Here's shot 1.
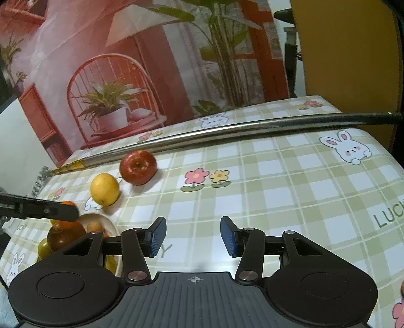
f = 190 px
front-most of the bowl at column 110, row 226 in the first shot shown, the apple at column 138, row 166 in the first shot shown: the bowl
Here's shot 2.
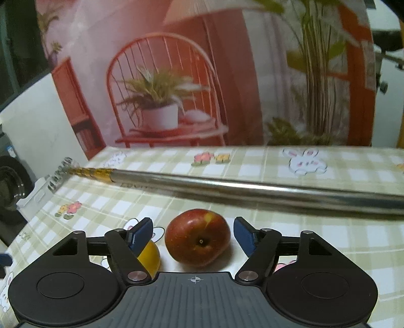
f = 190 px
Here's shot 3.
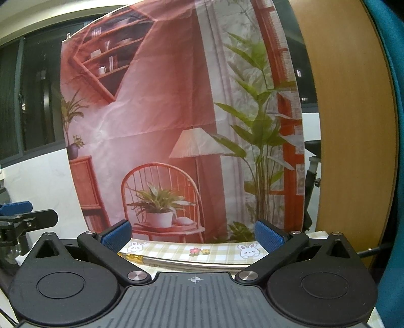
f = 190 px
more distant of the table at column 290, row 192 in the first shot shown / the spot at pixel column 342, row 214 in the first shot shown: the table at column 290, row 192 in the first shot shown
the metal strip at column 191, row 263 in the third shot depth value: 565mm
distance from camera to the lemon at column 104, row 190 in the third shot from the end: 291mm
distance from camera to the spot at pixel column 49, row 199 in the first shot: 417mm
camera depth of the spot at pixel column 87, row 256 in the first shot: 61mm
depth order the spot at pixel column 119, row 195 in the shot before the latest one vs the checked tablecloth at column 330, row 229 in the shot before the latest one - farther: the spot at pixel column 119, row 195 in the shot before the latest one
